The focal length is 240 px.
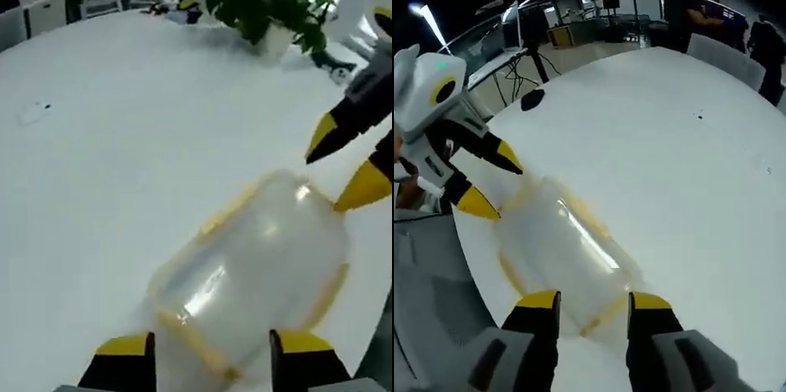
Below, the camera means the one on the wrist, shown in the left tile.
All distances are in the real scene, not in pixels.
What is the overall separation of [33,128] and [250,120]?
0.35 metres

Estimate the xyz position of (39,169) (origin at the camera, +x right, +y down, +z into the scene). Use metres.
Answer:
(-0.205, -0.040, 0.265)

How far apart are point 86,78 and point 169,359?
18.84 inches

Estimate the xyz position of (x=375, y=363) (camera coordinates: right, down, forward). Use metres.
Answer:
(0.226, 0.206, 0.180)

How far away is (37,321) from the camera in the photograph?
0.17 m

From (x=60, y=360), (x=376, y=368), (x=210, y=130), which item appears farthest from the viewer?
(x=210, y=130)

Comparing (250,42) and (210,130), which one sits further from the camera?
(250,42)

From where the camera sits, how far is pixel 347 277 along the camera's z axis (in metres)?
0.24

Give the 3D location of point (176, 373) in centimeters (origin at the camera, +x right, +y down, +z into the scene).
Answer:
(-2.1, 15.3, 16.6)

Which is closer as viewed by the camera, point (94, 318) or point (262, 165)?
point (94, 318)

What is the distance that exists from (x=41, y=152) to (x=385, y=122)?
86.5 centimetres

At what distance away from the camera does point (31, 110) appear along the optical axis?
1.079 ft

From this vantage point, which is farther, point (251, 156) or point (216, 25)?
point (216, 25)

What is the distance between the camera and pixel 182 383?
0.529 ft

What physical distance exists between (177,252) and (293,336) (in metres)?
0.16

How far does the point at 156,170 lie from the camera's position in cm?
28.7

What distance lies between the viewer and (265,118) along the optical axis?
38.8 cm

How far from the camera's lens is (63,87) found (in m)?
0.37

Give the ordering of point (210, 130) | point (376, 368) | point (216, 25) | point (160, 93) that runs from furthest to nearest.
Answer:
point (216, 25) → point (160, 93) → point (210, 130) → point (376, 368)

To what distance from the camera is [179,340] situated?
7.25 inches

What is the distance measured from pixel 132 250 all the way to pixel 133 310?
0.06 m

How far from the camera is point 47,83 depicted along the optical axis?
0.38 m

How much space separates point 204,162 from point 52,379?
11.87 inches
